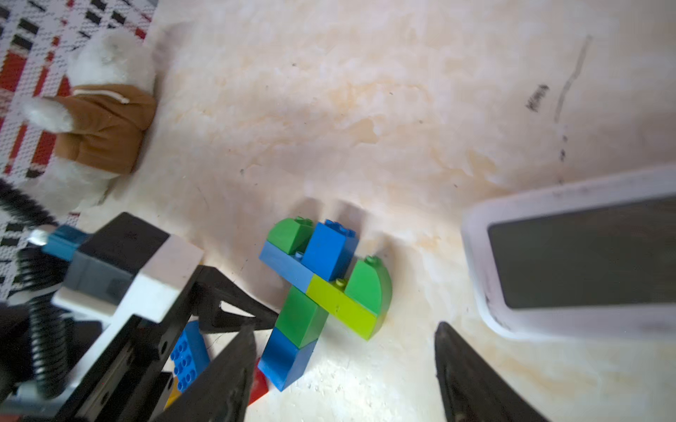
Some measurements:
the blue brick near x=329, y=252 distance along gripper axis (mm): 102
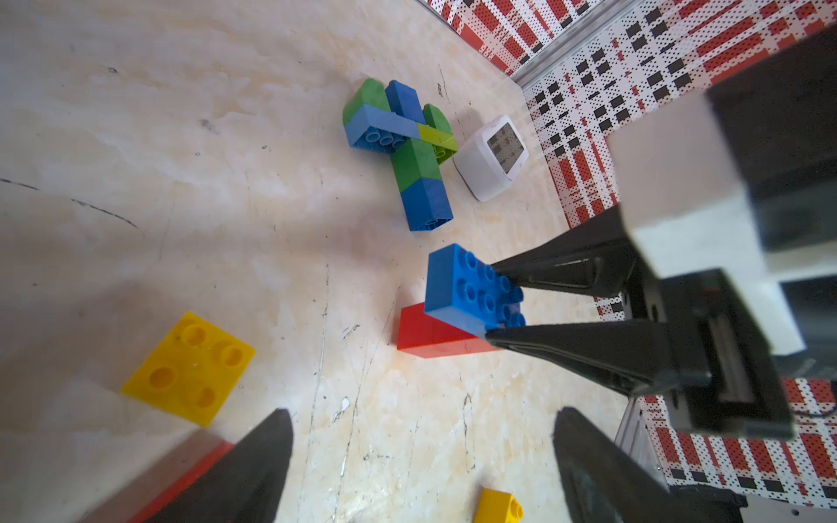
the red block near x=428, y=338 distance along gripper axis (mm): 97
